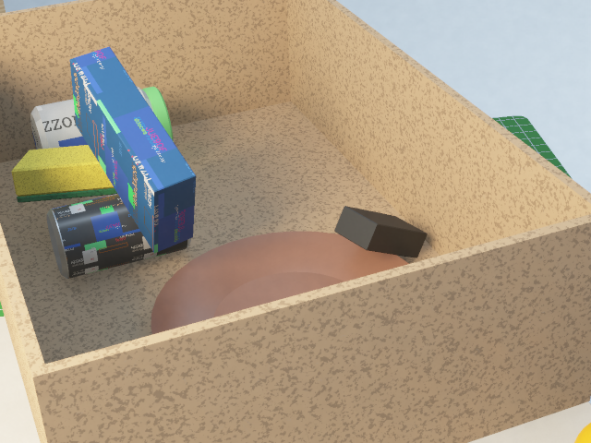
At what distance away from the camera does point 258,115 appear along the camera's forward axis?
4.019 feet

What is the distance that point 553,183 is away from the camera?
2.470 feet

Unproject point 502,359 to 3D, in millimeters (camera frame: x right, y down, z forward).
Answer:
(147, 98, 729)

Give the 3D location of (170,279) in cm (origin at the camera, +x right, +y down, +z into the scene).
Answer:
(-11.2, 5.2, 92.0)

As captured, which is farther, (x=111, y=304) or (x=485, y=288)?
(x=111, y=304)

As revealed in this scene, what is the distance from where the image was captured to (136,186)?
0.872 metres

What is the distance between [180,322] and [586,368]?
0.333 metres

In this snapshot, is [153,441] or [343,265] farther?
[343,265]

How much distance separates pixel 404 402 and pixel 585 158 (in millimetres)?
2006

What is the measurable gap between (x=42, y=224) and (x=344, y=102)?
13.33 inches

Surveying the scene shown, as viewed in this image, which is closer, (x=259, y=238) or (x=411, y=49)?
(x=259, y=238)

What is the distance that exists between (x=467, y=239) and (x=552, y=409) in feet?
0.596

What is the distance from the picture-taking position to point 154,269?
96.1 centimetres

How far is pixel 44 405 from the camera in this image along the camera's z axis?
0.594 meters

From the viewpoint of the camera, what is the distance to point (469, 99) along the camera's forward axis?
2.897 m

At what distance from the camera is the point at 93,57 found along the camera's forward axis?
0.910 m

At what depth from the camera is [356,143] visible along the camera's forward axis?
1089 millimetres
